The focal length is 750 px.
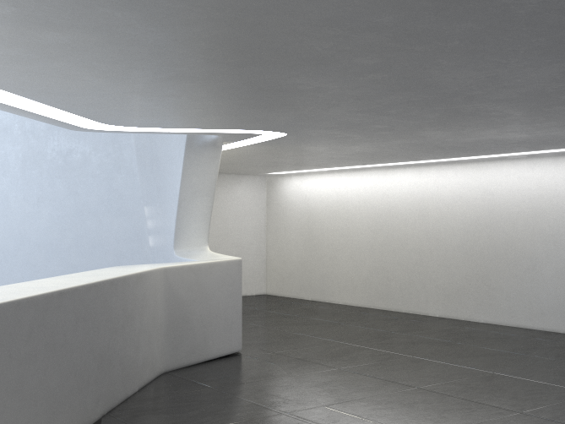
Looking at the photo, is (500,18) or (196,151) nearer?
(500,18)

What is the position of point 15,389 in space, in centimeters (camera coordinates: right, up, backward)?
(-248, -165, -704)

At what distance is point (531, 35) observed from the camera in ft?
20.2

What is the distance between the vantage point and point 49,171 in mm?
18827

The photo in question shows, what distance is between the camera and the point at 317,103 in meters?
9.52

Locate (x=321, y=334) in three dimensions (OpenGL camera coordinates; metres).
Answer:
(0.83, -2.59, -15.82)

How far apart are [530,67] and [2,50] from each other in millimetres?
4881

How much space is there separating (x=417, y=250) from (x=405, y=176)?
1.95 meters

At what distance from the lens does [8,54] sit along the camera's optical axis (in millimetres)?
6328

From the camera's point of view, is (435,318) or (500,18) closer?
(500,18)

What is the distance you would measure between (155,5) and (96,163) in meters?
13.6

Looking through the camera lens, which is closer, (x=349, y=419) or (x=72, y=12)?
(x=72, y=12)

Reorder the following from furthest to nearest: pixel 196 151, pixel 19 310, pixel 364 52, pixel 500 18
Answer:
pixel 196 151 > pixel 19 310 > pixel 364 52 > pixel 500 18

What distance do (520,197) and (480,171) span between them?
126 cm

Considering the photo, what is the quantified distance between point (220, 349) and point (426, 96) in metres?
6.22

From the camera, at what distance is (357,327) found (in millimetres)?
16793

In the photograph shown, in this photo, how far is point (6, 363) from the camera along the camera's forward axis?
270 inches

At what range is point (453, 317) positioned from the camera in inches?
715

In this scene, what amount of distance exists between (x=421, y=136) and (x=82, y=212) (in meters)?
9.16

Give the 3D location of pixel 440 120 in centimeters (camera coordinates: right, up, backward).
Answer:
(232, 134, -1094)

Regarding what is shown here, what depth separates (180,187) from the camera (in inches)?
577

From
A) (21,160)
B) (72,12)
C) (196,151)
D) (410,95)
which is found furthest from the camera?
(21,160)

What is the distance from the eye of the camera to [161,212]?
52.7 ft
